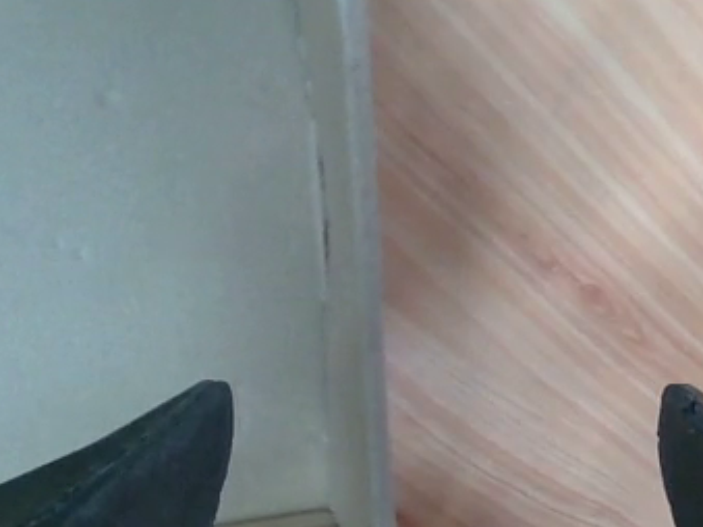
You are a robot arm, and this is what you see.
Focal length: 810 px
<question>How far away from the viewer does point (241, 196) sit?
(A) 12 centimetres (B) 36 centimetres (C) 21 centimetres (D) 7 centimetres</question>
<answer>(C)</answer>
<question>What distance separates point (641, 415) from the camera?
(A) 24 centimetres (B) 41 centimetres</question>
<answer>(A)</answer>
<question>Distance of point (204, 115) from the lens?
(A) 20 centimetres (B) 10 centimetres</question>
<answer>(A)</answer>
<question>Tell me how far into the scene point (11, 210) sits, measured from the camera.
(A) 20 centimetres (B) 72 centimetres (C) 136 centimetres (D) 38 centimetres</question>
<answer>(A)</answer>
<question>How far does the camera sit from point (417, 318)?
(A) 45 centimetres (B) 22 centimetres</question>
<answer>(B)</answer>
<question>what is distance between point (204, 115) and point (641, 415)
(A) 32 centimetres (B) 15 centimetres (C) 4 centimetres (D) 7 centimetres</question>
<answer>(B)</answer>
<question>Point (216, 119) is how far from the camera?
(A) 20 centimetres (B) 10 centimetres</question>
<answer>(A)</answer>
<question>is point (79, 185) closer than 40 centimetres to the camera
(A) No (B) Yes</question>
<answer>(B)</answer>
